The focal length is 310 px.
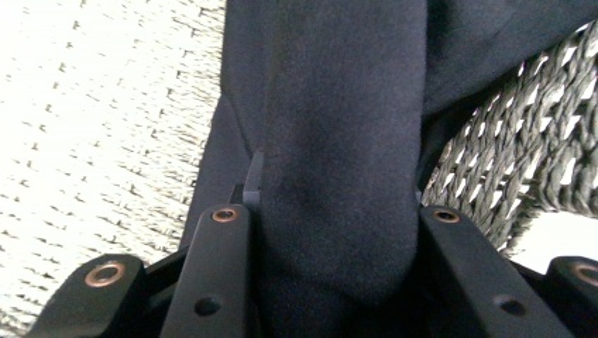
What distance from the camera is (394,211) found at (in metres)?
0.067

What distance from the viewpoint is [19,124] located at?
149 mm

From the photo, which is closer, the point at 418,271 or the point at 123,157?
the point at 418,271

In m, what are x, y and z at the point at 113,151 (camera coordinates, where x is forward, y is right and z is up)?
(0.153, -0.093, 0.009)

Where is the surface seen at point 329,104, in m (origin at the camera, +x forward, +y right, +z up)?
(0.065, 0.006, 0.014)

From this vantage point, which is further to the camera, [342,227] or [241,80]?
[241,80]

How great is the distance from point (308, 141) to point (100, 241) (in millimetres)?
148

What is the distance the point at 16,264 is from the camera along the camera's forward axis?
0.161m

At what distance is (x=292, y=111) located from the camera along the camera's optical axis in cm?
6.7

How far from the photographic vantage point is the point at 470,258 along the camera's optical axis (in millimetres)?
62

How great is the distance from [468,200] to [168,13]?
0.510 feet

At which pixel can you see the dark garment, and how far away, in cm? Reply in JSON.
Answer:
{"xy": [339, 140], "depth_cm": 6.6}

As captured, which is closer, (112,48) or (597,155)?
(597,155)

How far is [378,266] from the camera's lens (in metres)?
0.067

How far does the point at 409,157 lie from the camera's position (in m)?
0.067

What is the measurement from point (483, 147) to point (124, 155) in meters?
0.166

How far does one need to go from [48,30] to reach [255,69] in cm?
10.1

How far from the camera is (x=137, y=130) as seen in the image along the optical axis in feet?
0.497
